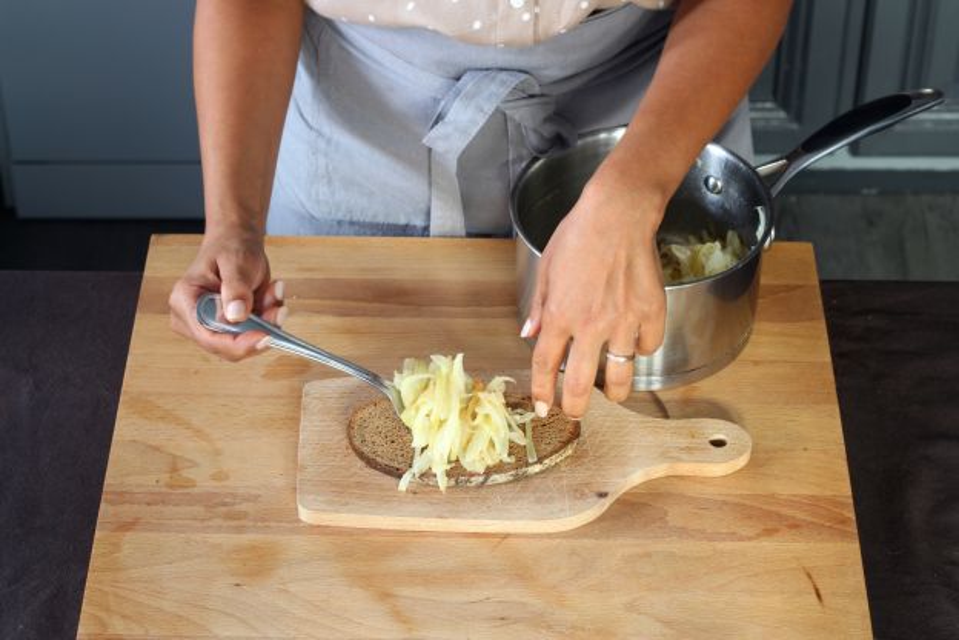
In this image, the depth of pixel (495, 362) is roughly 1.5 meters.
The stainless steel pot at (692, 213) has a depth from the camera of 1.5 meters.
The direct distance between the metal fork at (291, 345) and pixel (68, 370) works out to 0.3 meters.
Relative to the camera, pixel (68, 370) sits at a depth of 1.6 meters.
